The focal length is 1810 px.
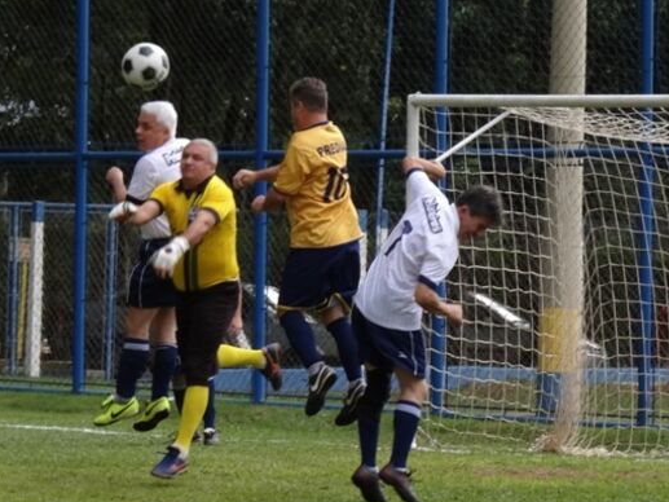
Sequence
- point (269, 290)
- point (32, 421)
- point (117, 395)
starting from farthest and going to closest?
point (269, 290) → point (32, 421) → point (117, 395)

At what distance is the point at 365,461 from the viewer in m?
9.00

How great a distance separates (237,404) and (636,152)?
4110 millimetres

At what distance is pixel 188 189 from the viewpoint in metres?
9.85

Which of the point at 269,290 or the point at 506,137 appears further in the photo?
the point at 269,290

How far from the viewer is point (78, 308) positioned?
52.2ft

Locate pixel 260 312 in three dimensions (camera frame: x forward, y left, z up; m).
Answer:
(14.78, 0.60, -0.50)

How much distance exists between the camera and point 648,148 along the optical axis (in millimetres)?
12919

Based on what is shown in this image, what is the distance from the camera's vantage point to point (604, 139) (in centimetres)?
1317

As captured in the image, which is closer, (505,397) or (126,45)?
(505,397)

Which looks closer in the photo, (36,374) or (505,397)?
(505,397)

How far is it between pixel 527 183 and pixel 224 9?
266 inches

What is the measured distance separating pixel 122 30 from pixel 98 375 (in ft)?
12.2

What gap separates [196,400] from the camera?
970 cm

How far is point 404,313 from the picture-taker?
29.4 feet

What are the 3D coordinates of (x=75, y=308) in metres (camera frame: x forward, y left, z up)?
(15.96, 2.27, -0.50)

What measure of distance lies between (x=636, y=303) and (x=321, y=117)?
10.6 feet

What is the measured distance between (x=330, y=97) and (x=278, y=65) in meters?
0.65

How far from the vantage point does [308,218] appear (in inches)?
429

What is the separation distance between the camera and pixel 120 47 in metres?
19.3

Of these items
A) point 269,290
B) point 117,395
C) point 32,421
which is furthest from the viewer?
point 269,290

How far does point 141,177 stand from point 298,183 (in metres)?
1.02

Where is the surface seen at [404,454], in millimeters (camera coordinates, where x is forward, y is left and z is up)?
(8921, -344, -1003)
